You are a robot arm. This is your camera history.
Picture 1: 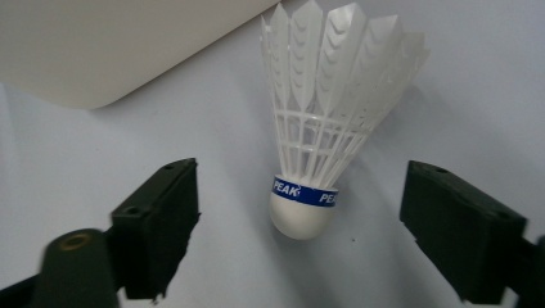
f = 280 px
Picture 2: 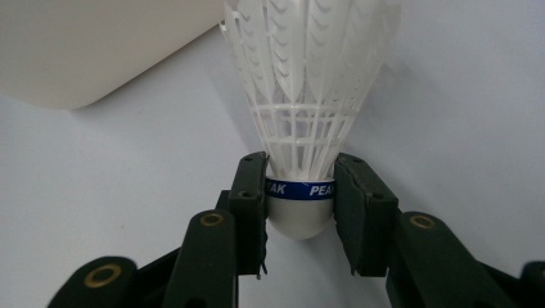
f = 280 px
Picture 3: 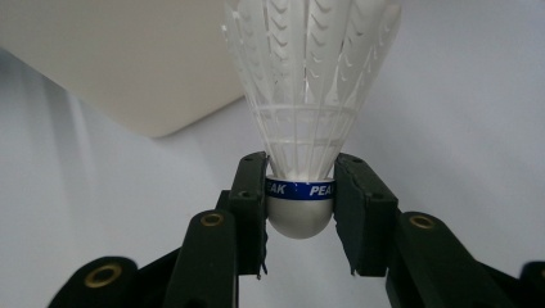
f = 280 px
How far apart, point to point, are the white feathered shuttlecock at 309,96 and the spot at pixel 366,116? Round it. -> Approximately 15 cm
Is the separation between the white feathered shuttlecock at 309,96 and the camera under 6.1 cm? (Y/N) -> N
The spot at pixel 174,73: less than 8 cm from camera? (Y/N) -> N
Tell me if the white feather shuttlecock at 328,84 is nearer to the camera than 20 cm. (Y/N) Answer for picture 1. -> Y
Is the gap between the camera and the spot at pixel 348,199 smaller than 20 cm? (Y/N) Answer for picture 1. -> Y
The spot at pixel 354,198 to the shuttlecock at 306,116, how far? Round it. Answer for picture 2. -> Approximately 3 cm
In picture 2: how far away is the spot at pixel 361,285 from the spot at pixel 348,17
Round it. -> Approximately 9 cm
